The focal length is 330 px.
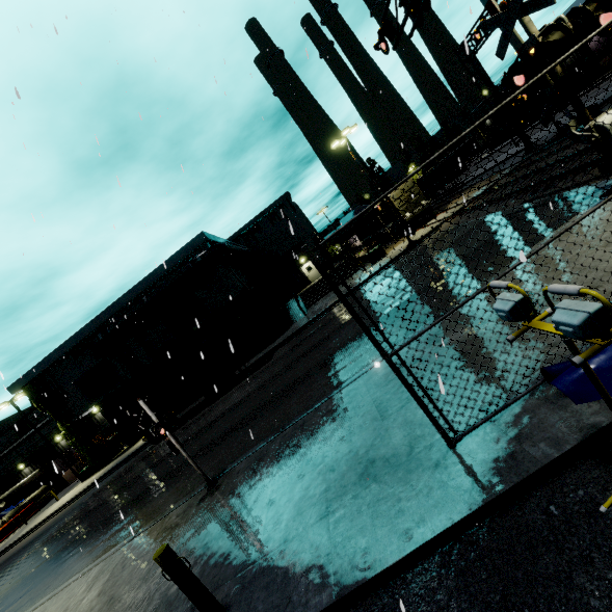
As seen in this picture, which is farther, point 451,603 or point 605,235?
point 605,235

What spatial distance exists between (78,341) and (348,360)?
26863mm

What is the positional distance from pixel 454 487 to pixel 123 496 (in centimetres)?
1731

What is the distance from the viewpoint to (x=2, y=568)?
2020 centimetres

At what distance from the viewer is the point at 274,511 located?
5.50 meters

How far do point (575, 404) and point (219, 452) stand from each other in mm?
10679

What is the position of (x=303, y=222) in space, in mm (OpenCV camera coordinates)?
(-384, -14041, 56852)

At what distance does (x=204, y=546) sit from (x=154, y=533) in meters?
3.11

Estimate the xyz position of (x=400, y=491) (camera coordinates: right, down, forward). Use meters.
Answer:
(1.17, 2.30, 4.06)

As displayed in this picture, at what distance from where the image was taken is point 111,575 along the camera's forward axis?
7.67 meters

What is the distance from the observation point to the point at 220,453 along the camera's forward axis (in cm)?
1128

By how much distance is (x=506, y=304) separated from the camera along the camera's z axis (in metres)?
2.83

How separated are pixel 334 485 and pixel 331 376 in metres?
5.58

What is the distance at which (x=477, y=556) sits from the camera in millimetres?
2984

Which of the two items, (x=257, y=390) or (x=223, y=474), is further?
(x=257, y=390)

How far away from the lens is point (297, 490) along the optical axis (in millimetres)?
5596

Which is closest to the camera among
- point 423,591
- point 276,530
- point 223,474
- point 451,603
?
point 451,603

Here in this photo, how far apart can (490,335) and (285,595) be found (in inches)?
197

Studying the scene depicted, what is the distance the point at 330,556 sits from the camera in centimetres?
389

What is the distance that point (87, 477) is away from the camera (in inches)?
1187

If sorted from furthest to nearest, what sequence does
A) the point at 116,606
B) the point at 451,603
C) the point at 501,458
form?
the point at 116,606 → the point at 501,458 → the point at 451,603

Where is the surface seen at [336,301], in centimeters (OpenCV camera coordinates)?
(214, -26, 2374)
